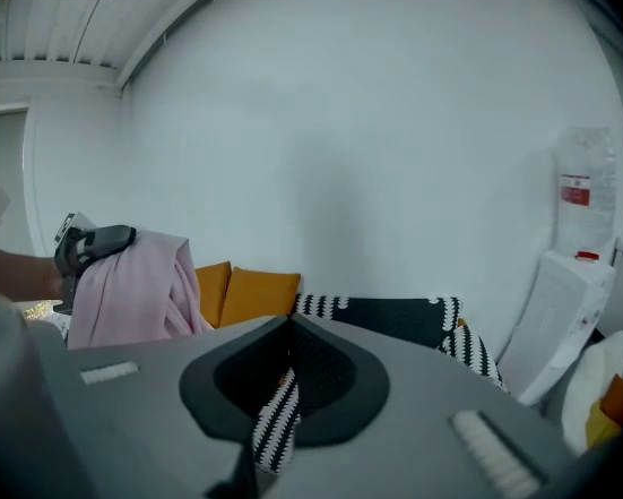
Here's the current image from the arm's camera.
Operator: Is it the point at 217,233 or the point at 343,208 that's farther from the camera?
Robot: The point at 217,233.
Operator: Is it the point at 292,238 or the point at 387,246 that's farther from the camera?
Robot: The point at 292,238.
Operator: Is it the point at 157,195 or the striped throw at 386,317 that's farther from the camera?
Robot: The point at 157,195.
